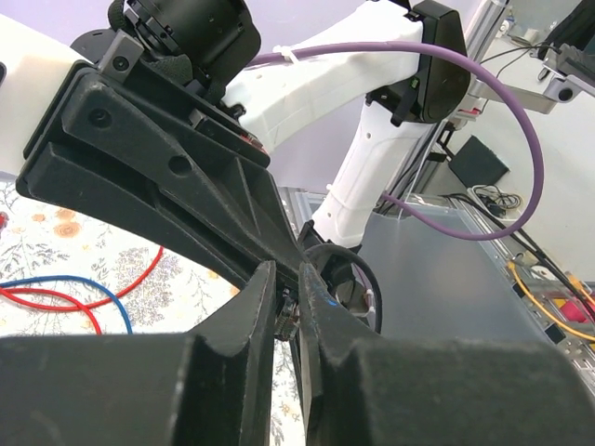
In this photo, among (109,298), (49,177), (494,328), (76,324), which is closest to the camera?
(49,177)

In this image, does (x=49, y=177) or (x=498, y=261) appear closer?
(x=49, y=177)

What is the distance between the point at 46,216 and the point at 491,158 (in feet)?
9.27

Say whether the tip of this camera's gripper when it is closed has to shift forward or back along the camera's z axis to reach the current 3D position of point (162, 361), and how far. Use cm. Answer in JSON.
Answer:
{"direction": "back", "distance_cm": 11.7}

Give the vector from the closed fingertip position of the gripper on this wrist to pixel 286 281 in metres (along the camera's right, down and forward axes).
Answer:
(0.000, 0.006, 0.009)

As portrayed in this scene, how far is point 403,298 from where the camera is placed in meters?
0.67

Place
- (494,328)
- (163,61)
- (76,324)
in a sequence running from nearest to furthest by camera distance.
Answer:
1. (163,61)
2. (76,324)
3. (494,328)

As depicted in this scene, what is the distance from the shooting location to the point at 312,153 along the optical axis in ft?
2.57

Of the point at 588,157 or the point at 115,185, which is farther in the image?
the point at 588,157

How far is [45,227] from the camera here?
23.11 inches

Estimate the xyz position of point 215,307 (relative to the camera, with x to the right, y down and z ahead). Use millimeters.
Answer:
(-114, 123, 554)

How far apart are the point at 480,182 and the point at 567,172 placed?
58.0 cm

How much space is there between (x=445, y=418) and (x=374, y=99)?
0.41 meters

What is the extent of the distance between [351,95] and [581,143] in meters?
2.51

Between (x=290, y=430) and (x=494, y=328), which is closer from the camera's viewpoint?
(x=290, y=430)

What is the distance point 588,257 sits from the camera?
2083 millimetres

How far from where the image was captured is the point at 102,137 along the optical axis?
134mm

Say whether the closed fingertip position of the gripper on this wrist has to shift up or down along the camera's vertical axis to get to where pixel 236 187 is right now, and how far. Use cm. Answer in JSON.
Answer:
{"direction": "up", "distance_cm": 3.6}

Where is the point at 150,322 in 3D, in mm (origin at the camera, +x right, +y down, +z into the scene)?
(-196, 135, 508)

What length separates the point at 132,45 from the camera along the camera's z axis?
14.0cm

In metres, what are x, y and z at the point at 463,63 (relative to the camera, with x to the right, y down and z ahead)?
(0.144, -0.135, 0.299)

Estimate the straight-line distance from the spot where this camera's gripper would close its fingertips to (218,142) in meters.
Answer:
0.07

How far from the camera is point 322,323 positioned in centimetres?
8.4

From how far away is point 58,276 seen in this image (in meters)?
0.52

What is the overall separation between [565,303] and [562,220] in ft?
6.16

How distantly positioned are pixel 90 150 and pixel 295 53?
0.20m

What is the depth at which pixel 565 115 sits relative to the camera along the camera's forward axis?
7.347ft
